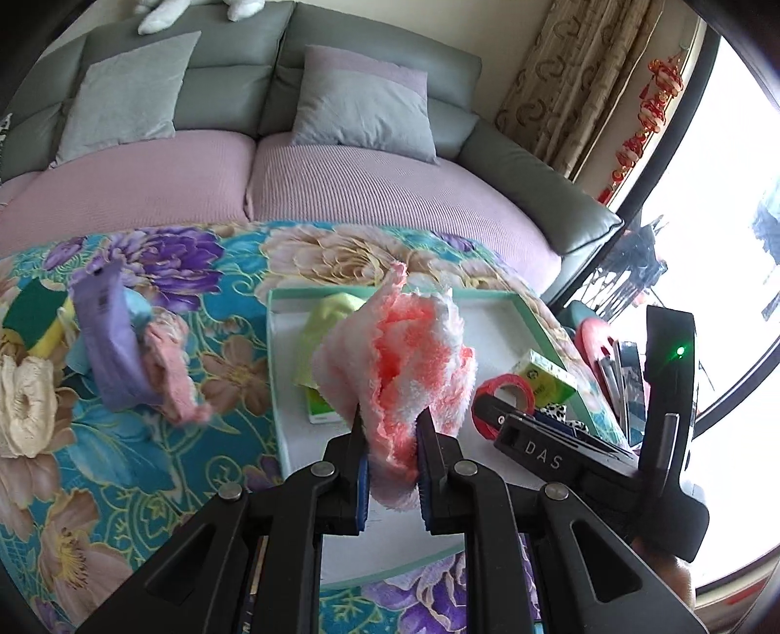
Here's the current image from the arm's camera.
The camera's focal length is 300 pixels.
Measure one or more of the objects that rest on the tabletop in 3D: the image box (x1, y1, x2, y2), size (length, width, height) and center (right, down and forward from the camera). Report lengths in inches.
- pink cloth: [143, 309, 213, 424], [3.6, 1.4, 2.3], [-5.9, 1.2, 6.5] in

